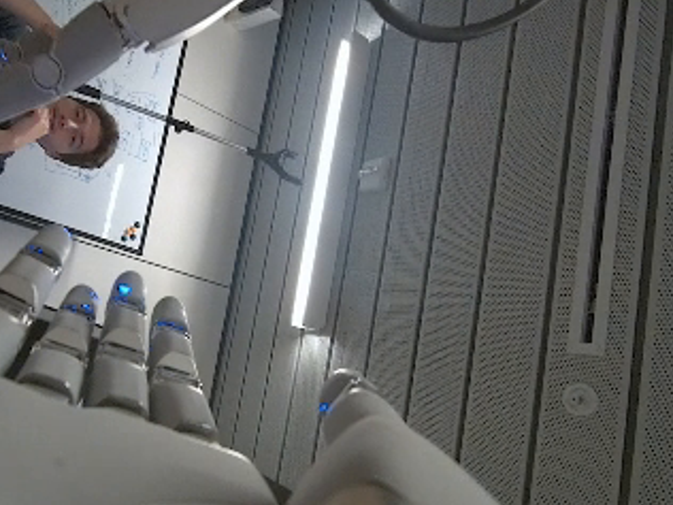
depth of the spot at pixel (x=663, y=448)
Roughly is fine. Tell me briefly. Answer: Somewhere near 1.2 metres.
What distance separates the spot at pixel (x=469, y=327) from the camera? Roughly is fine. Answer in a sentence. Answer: I'd estimate 1.6 metres.
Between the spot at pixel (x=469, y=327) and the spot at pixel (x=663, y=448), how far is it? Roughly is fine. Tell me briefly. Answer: Approximately 0.5 metres.
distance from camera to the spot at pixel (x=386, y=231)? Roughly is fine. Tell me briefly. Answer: About 2.0 metres.
